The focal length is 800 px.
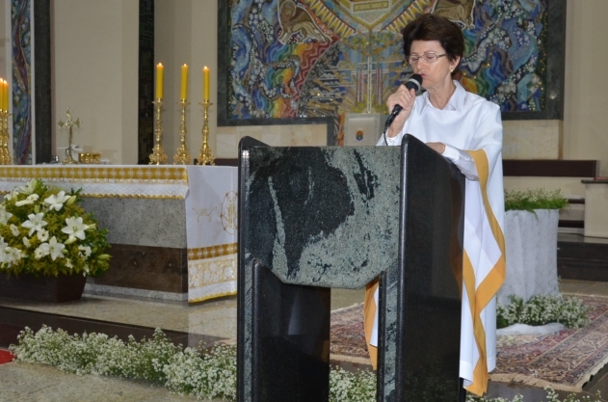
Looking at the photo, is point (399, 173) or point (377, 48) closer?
point (399, 173)

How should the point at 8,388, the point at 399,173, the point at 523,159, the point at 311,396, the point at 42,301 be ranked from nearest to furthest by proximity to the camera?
1. the point at 399,173
2. the point at 311,396
3. the point at 8,388
4. the point at 42,301
5. the point at 523,159

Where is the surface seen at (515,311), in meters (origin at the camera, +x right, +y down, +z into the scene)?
(1.34, 0.70, 5.04)

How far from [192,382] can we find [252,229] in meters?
1.78

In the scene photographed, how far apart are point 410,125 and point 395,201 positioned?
601 millimetres

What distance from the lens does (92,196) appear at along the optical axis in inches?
241

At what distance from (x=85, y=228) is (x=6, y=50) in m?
7.47

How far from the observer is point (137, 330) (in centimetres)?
472

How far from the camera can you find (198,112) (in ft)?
38.4

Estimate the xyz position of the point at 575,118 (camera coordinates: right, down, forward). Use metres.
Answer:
(3.11, -0.95, 9.19)

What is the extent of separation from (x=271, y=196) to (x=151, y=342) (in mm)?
2294

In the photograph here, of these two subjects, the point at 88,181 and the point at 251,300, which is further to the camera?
the point at 88,181

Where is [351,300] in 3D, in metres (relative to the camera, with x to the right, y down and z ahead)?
(0.37, 0.79, 6.34)

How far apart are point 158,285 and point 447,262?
404cm

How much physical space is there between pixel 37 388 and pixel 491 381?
7.05 feet

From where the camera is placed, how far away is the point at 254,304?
2.16 m

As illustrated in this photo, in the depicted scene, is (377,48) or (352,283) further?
(377,48)

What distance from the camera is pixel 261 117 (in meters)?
10.9

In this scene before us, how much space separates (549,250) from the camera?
5.47 metres

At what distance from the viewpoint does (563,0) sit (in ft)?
29.3

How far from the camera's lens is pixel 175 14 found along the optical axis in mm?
11740

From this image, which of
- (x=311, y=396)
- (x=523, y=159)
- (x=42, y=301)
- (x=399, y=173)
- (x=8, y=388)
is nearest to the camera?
(x=399, y=173)

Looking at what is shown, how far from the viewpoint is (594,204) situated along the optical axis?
8.43m
